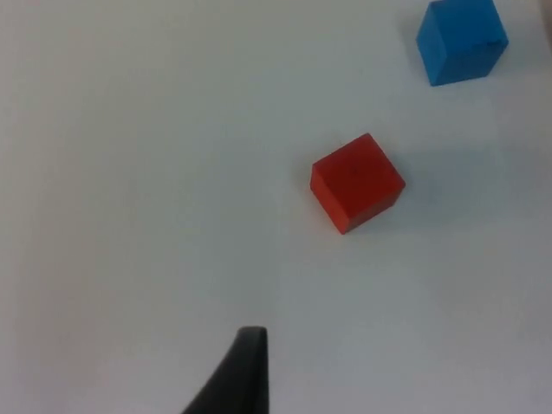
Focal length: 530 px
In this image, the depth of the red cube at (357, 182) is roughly 383 mm.
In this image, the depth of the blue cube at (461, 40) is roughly 418 mm.
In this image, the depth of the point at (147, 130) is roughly 456 mm.
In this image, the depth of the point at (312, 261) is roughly 416 mm.
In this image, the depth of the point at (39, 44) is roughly 486 mm.
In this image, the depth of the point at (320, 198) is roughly 421 mm.
